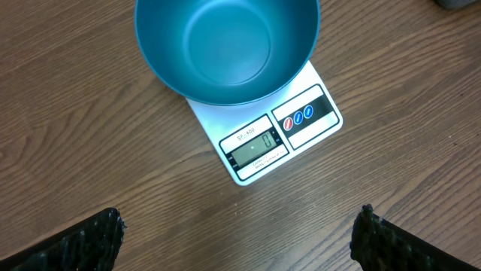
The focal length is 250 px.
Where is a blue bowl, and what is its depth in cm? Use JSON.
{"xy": [228, 48], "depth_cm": 28.1}
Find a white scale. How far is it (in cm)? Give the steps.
Pixel: (263, 131)
Endpoints: (213, 144), (322, 82)
Size in the image = √((322 − 213)² + (144 − 82)²) = 125 px
Physical size ≈ 15.1 cm
Depth = focal length × physical size / size in the image = 250 × 15.1 / 125 = 30.2 cm
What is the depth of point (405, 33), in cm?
32.2
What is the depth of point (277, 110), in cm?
29.2
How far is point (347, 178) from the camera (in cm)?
30.5
